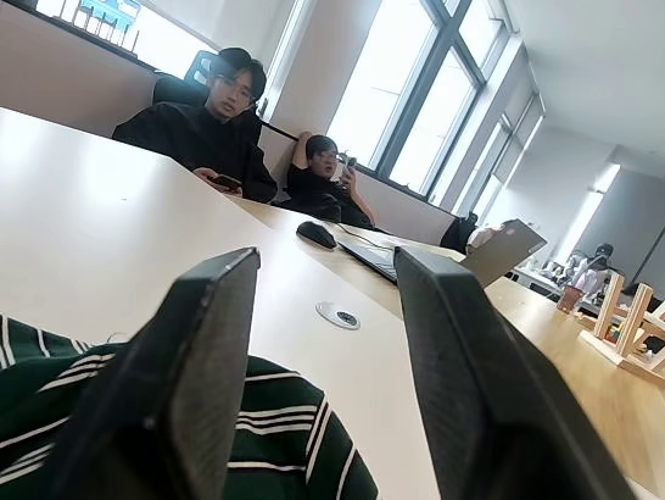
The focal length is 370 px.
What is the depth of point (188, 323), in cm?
6.3
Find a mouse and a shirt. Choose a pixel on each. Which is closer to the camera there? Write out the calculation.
Mouse: at (314, 234), depth ≈ 87.5 cm
Shirt: at (7, 404), depth ≈ 15.9 cm
Comparison: 15.9 < 87.5
Answer: shirt
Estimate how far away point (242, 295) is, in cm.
8.7
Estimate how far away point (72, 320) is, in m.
0.25
